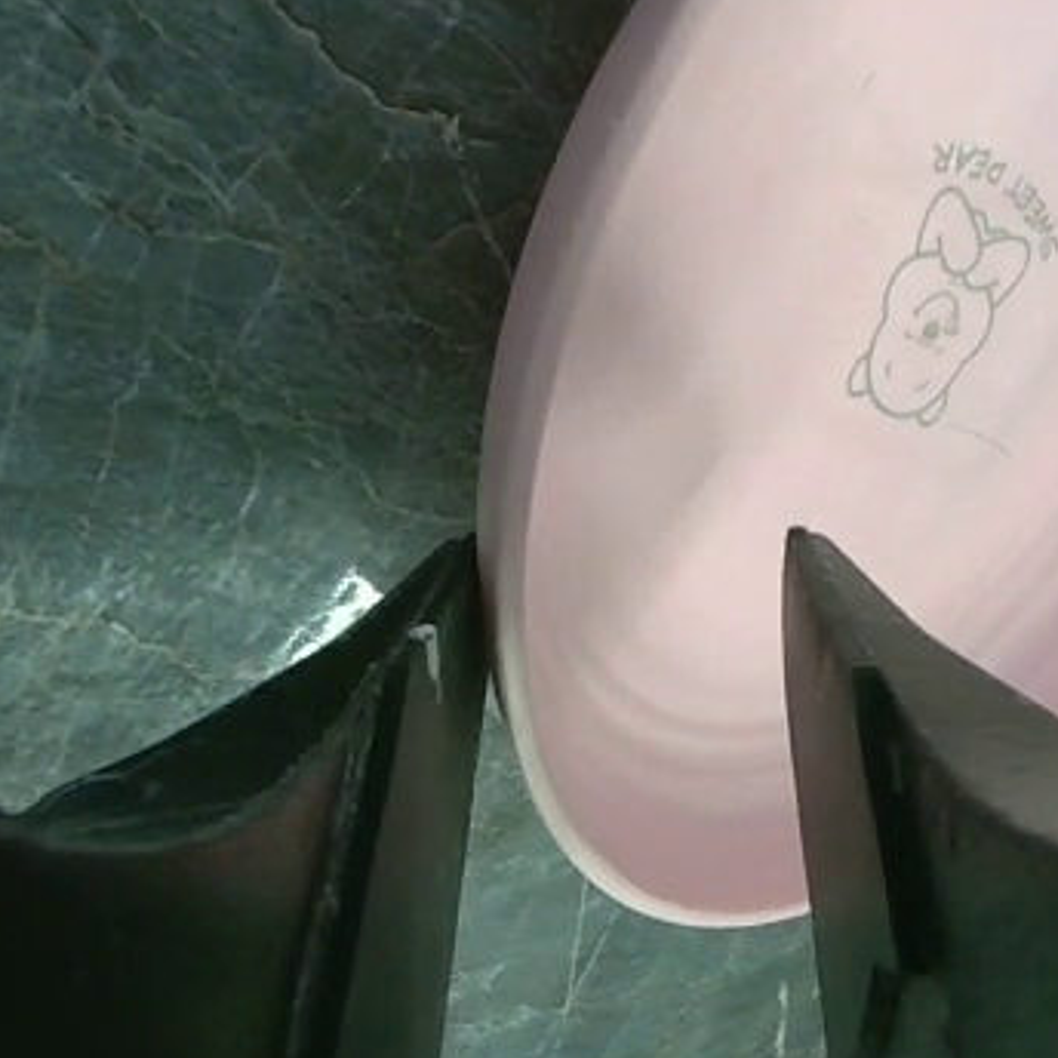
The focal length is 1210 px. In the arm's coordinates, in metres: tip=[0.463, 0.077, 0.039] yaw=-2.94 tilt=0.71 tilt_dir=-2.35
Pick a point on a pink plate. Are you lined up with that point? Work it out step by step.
Pink plate: pixel (970, 179)
Going straight down, the gripper lands at: (572, 512)
Error right in the image ≈ 0.075 m
Error up in the image ≈ 0.031 m
Image right, in the arm's axes = (cos(yaw), sin(yaw)) = (cos(-2.94), sin(-2.94)) = (-0.980, -0.200)
Image up, in the arm's axes = (-sin(yaw), cos(yaw)) = (0.200, -0.980)
Move = error right × image right + error up × image up = 0.075 × (-0.980, -0.200) + 0.031 × (0.200, -0.980) = (-0.067, -0.045) m
Goal = tip + move = (0.463, 0.077) + (-0.067, -0.045) = (0.396, 0.032) m
Distance to move = √((-0.067)² + (-0.045)²) = 0.081 m
Lined up (within 0.02 m)? 0.081 ≥ 0.02, so no
